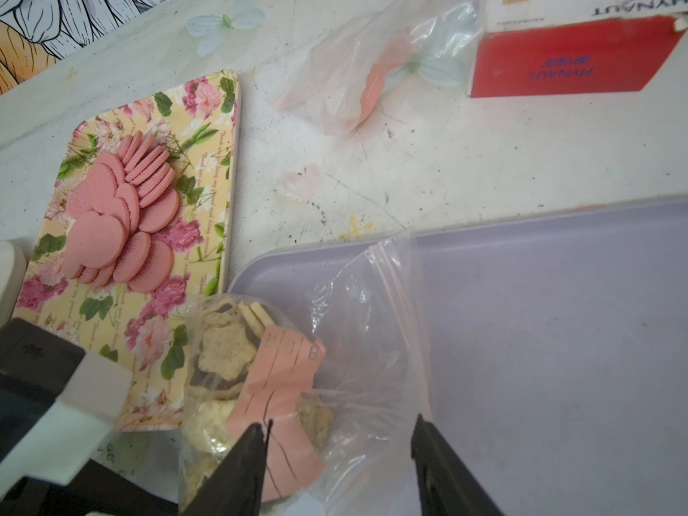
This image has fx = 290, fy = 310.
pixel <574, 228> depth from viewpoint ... 17 cm
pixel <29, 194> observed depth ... 34 cm
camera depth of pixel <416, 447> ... 9 cm
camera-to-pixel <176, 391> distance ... 20 cm
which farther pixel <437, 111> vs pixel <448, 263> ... Pixel <437, 111>
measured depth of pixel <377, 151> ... 23 cm
